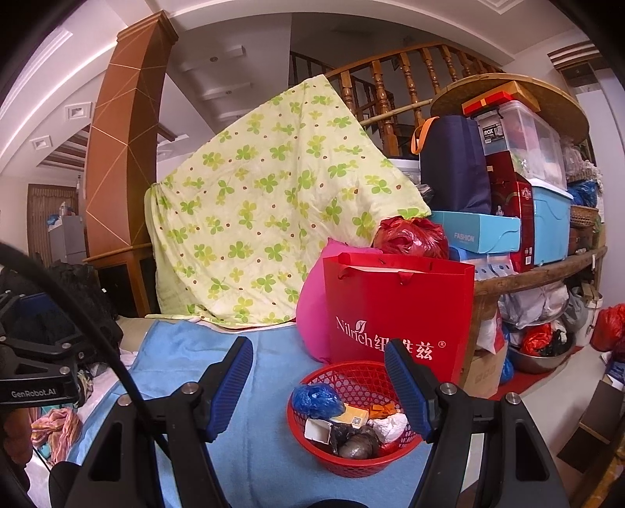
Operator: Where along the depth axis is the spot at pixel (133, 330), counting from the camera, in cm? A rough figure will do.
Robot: 87
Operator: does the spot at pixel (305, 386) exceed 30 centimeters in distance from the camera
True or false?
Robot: True.
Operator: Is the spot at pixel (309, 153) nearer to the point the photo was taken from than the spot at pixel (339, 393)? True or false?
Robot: False.
